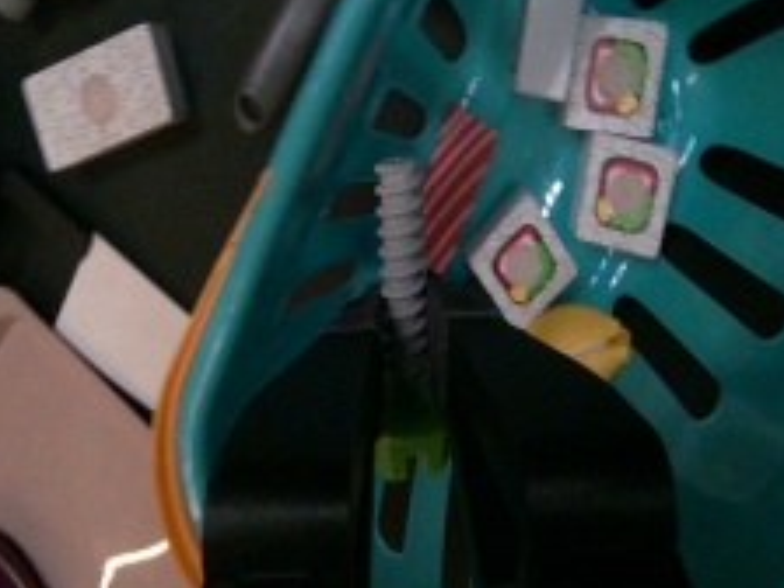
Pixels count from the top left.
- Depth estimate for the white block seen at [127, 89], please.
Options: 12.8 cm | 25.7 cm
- 25.7 cm
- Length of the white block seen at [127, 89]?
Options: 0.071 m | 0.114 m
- 0.071 m
